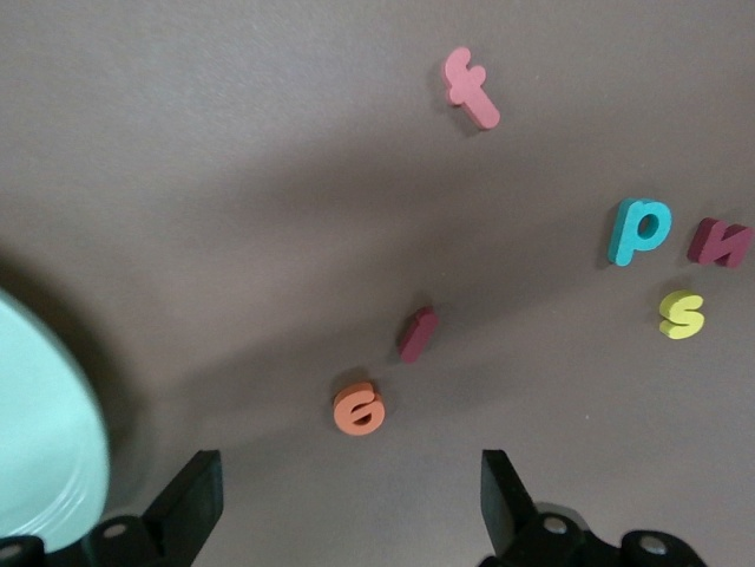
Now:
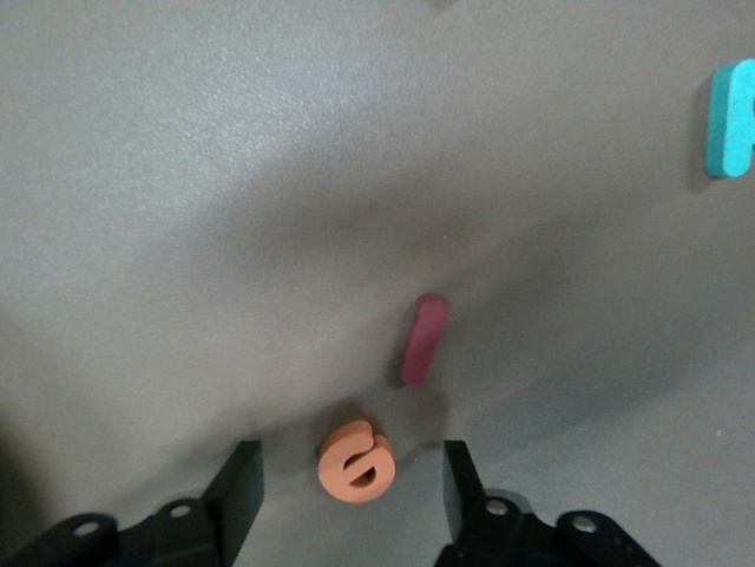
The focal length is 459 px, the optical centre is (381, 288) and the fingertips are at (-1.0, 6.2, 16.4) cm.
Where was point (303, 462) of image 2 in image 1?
[323, 405]
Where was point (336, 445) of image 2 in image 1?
[347, 397]
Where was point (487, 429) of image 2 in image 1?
[447, 398]
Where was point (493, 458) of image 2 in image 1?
[446, 417]
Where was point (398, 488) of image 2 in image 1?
[382, 428]
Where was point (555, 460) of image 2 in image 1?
[484, 423]
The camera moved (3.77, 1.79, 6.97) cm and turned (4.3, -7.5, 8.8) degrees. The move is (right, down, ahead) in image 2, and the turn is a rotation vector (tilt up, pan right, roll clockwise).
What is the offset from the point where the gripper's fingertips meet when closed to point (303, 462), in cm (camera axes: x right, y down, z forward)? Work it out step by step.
Match in image 1: (323, 405)
Lens distortion: small
Corrected for the turn = (323, 405) rotated by (-4.3, 7.5, -8.8) degrees = (404, 445)
Shift in x = 404 − 303 = 101 px
Pixels from centre = 404 − 381 = 23 px
Depth = (focal length × move right − pixels from centre × move ahead) ÷ shift = (459 × 3.77 − 23 × 6.97) ÷ 101 = (1730.43 − 160.31) ÷ 101 = 1570.12 ÷ 101 = 15.5 cm
Right of the camera = (x − centre x) × depth ÷ focal length = (303 − 381) × 15.5 ÷ 459 = -2.6 cm
Down from the camera = (y − centre y) × depth ÷ focal length = (462 − 288) × 15.5 ÷ 459 = 5.9 cm
Offset = (right, down, depth) − fingertips = (-2.6, 5.9, 15.5) − (-1.0, 6.2, 16.4) = (-1.6, -0.3, -0.9) cm
Between the fingers? yes
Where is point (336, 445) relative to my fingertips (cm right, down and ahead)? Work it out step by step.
Match in image 1: (347, 397)
Lens distortion: small
Corrected for the turn = (347, 397) rotated by (-4.3, 7.5, -8.8) degrees = (427, 434)
Shift in x = 427 − 336 = 91 px
Pixels from centre = 427 − 381 = 46 px
Depth = (focal length × move right − pixels from centre × move ahead) ÷ shift = (459 × 3.77 − 46 × 6.97) ÷ 91 = (1730.43 − 320.62) ÷ 91 = 1409.81 ÷ 91 = 15.5 cm
Right of the camera = (x − centre x) × depth ÷ focal length = (336 − 381) × 15.5 ÷ 459 = -1.5 cm
Down from the camera = (y − centre y) × depth ÷ focal length = (445 − 288) × 15.5 ÷ 459 = 5.3 cm
Offset = (right, down, depth) − fingertips = (-1.5, 5.3, 15.5) − (-1.0, 6.2, 16.4) = (-0.5, -0.9, -0.9) cm
Between the fingers? yes
